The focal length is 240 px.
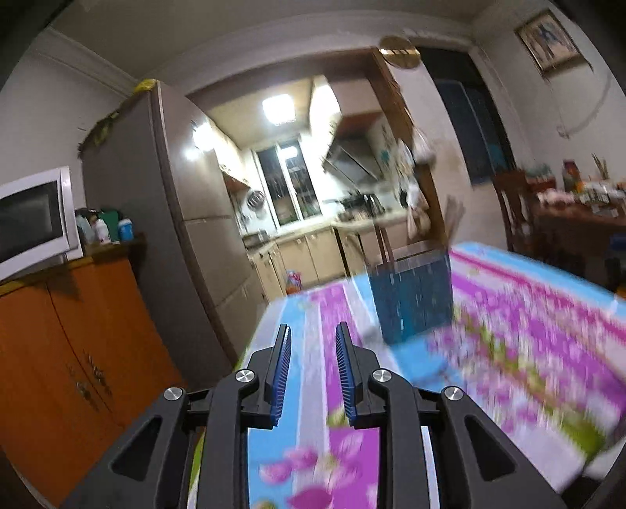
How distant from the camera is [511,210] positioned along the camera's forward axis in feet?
4.822

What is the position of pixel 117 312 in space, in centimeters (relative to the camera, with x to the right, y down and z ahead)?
(-65.6, 15.3, 60.3)

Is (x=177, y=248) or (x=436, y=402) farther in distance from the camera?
(x=177, y=248)

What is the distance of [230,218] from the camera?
1.261 meters

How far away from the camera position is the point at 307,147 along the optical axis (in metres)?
3.459

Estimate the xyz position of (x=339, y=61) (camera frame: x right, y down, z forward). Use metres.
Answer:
(0.208, -1.551, 1.323)

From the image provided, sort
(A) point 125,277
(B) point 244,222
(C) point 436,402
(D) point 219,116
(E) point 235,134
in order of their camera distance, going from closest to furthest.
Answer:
(C) point 436,402
(A) point 125,277
(D) point 219,116
(E) point 235,134
(B) point 244,222

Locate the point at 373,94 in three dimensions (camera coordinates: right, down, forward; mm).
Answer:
(506, -1414, 1563)

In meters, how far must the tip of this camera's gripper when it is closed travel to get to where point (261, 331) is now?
0.528

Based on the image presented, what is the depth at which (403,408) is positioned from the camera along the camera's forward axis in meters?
0.060

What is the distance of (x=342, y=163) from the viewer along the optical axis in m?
2.669

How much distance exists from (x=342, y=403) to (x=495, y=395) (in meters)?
0.211

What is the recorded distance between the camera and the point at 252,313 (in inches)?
46.38

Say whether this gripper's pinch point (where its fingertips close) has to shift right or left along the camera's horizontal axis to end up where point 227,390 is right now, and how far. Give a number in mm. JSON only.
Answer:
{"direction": "left", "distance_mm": 28}

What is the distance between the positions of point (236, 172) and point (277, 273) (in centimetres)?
135.5

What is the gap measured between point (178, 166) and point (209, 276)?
18.61 inches

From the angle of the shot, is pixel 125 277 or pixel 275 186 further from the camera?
pixel 275 186

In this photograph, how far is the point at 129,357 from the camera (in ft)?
1.929

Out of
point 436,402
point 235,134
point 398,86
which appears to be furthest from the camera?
point 235,134

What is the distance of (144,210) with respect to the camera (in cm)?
79.4

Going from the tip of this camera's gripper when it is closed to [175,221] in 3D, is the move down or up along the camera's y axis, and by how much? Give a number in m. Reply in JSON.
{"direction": "up", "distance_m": 0.205}

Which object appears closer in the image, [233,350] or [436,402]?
[436,402]

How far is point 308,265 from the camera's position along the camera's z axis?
3.301 metres

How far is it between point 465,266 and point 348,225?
5.371ft

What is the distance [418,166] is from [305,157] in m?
2.404

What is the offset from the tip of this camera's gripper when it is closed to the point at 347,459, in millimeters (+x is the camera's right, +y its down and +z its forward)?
(40, 182, 76)

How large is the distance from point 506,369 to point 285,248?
3103mm
